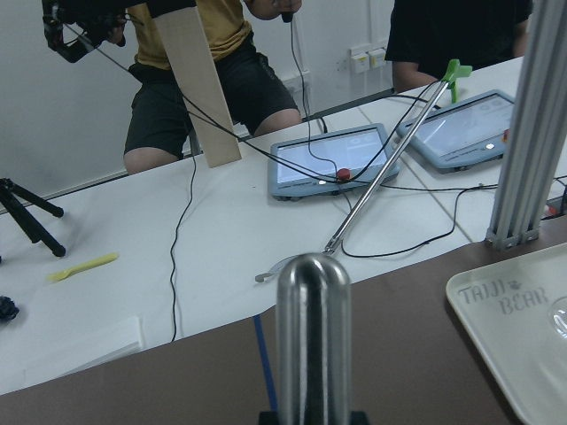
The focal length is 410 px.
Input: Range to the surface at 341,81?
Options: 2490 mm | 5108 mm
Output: 2490 mm
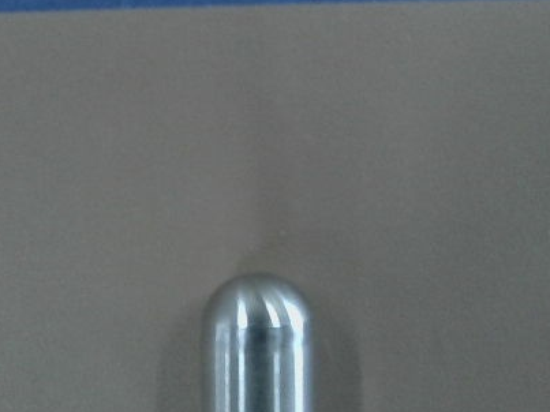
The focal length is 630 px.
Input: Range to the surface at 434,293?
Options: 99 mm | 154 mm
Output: 154 mm
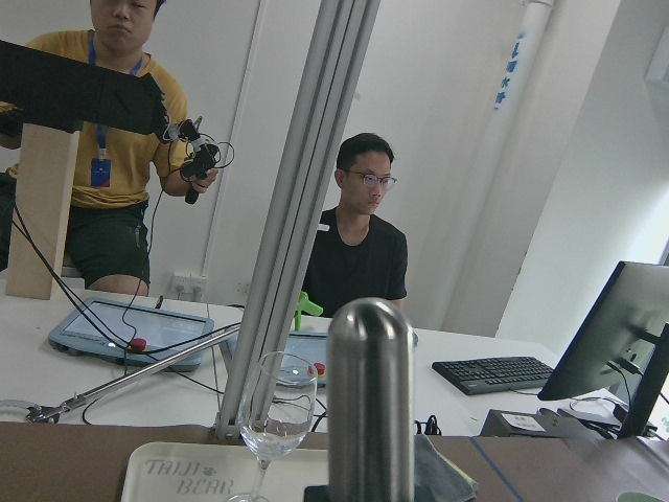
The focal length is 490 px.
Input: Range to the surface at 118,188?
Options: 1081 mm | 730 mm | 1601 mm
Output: 1601 mm
